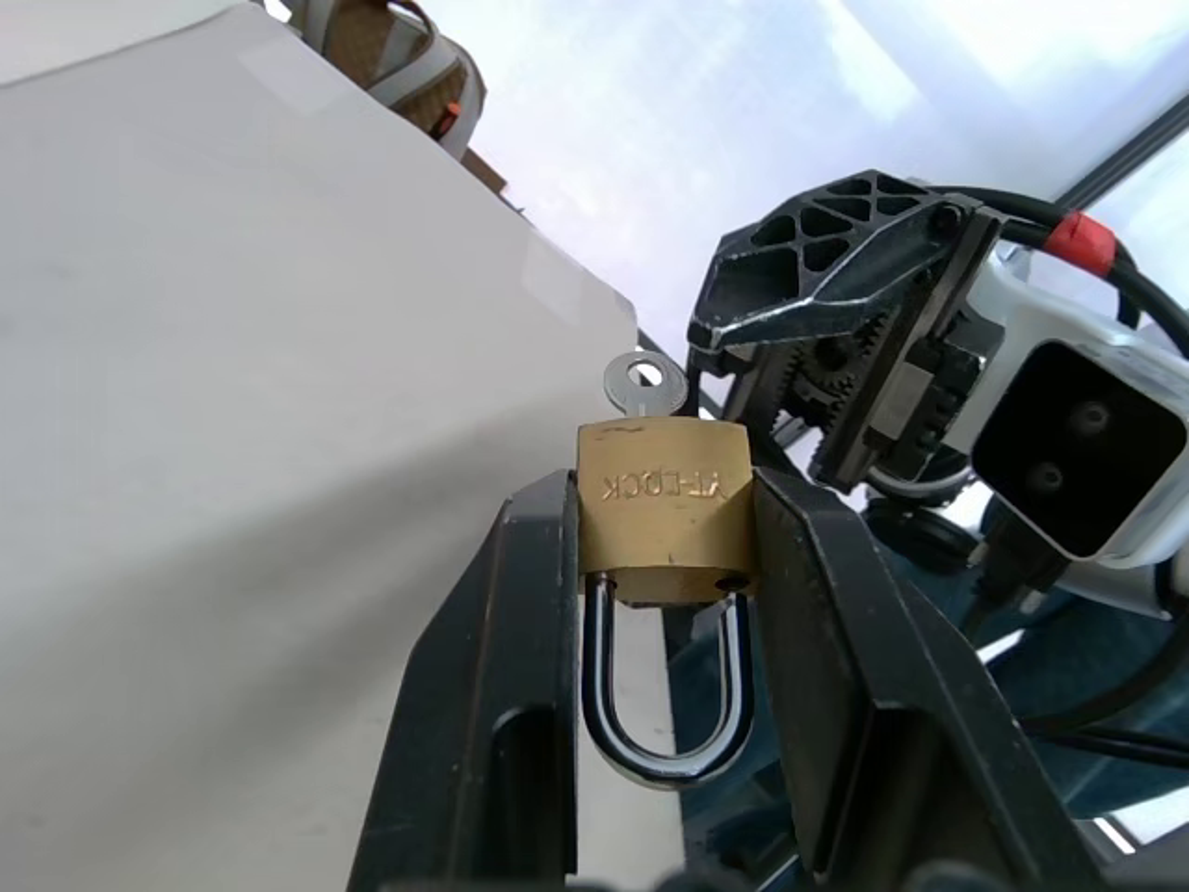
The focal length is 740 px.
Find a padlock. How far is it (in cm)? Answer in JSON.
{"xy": [666, 521], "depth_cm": 8.9}
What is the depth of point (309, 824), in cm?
20.3
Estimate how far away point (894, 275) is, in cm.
14.0
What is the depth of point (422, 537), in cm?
30.7
